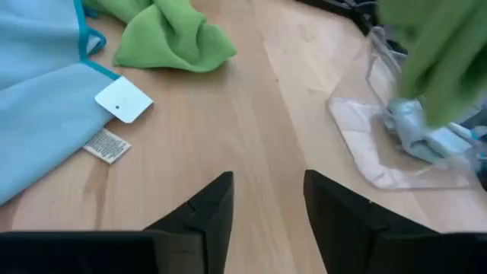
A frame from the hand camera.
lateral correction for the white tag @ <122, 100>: Left
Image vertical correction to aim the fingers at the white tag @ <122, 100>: Up
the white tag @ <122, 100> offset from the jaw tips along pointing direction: 11.7 cm
